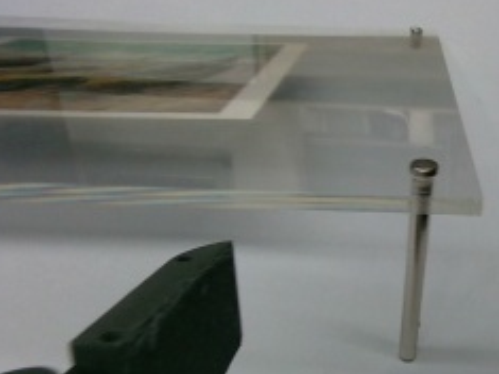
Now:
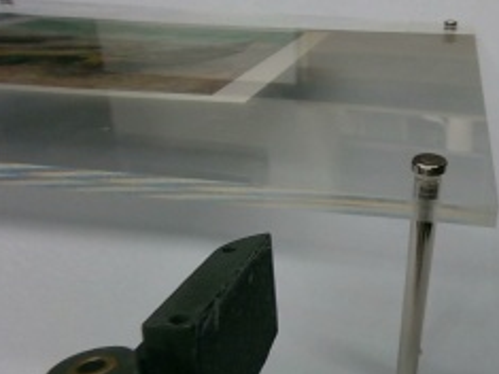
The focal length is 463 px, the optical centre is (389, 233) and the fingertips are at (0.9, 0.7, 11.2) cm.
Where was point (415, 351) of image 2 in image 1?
[415, 325]
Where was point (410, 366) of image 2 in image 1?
[411, 338]
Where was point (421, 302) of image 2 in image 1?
[419, 284]
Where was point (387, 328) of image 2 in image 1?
[384, 306]
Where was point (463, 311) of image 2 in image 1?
[452, 285]
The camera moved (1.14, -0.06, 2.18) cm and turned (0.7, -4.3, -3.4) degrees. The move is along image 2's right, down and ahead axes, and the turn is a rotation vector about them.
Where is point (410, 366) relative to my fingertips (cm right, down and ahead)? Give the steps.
Same point in image 1: (411, 338)
Lens distortion: small
Without the rotation = (411, 338) rotated by (-0.7, 4.3, 3.4) degrees = (440, 347)
Disparity in x = 440 − 410 = 30 px
Pixels from centre = 440 − 389 = 51 px
Depth = (focal length × move right − pixels from centre × move ahead) ÷ disparity = (463 × 1.14 − 51 × 2.18) ÷ 30 = (527.82 − 111.18) ÷ 30 = 416.64 ÷ 30 = 13.9 cm
Right of the camera = (x − centre x) × depth ÷ focal length = (410 − 389) × 13.9 ÷ 463 = 0.6 cm
Down from the camera = (y − centre y) × depth ÷ focal length = (366 − 233) × 13.9 ÷ 463 = 4.0 cm
From the fingertips = (right, down, depth) − fingertips = (0.6, 4.0, 13.9) − (0.9, 0.7, 11.2) = (-0.3, 3.3, 2.7) cm
Between the fingers? no
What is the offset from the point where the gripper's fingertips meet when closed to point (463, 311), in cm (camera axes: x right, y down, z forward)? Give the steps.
Same point in image 1: (452, 285)
Lens distortion: small
Without the rotation = (452, 285) rotated by (-0.7, 4.3, 3.4) degrees = (484, 296)
Disparity in x = 484 − 463 = 21 px
Pixels from centre = 484 − 389 = 95 px
Depth = (focal length × move right − pixels from centre × move ahead) ÷ disparity = (463 × 1.14 − 95 × 2.18) ÷ 21 = (527.82 − 207.1) ÷ 21 = 320.72 ÷ 21 = 15.3 cm
Right of the camera = (x − centre x) × depth ÷ focal length = (463 − 389) × 15.3 ÷ 463 = 2.4 cm
Down from the camera = (y − centre y) × depth ÷ focal length = (311 − 233) × 15.3 ÷ 463 = 2.6 cm
From the fingertips = (right, down, depth) − fingertips = (2.4, 2.6, 15.3) − (0.9, 0.7, 11.2) = (1.5, 1.9, 4.1) cm
Between the fingers? no
